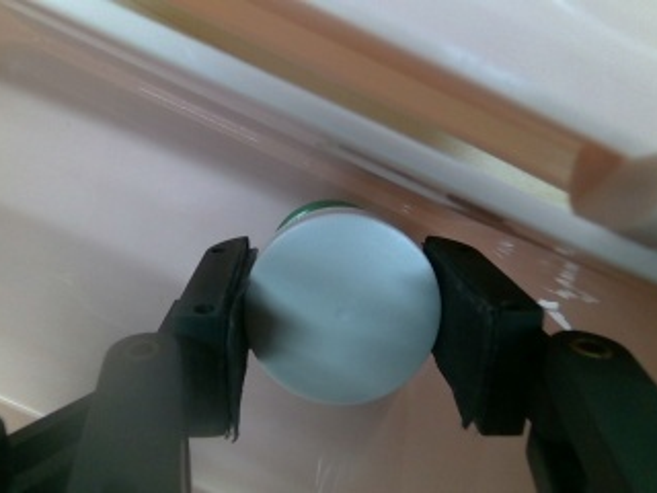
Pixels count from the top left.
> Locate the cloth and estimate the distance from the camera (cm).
Not visible
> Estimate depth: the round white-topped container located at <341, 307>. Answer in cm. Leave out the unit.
8.7
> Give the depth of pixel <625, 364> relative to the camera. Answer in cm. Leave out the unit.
6.7
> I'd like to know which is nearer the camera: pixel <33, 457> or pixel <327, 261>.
pixel <33, 457>
